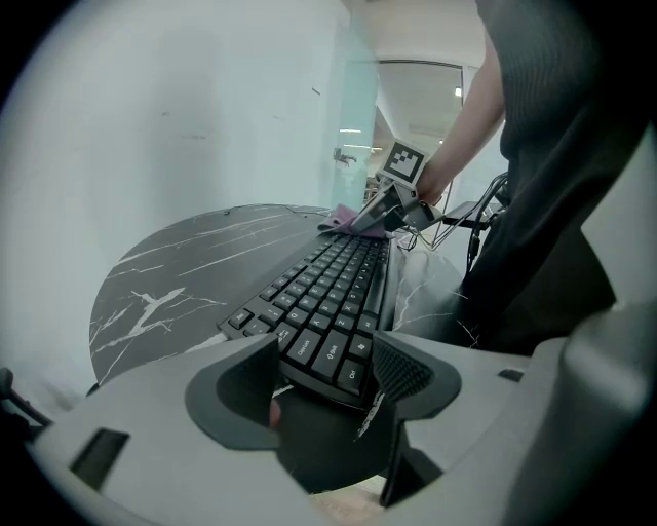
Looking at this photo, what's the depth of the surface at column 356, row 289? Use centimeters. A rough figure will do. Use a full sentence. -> From the viewpoint of this photo, the surface at column 356, row 289 is 17 centimeters away.
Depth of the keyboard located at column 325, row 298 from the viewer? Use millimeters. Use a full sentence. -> The z-distance from the camera to the keyboard located at column 325, row 298 is 154 millimeters.
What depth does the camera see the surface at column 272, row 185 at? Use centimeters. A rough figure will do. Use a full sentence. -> In camera coordinates, the surface at column 272, row 185 has a depth of 70 centimeters.
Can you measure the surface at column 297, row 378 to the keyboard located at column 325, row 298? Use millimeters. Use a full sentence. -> The distance separating the surface at column 297, row 378 and the keyboard located at column 325, row 298 is roughly 81 millimeters.
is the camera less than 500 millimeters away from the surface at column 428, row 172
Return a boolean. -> true
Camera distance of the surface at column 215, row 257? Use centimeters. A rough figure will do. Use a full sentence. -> From the viewpoint of this photo, the surface at column 215, row 257 is 24 centimeters away.
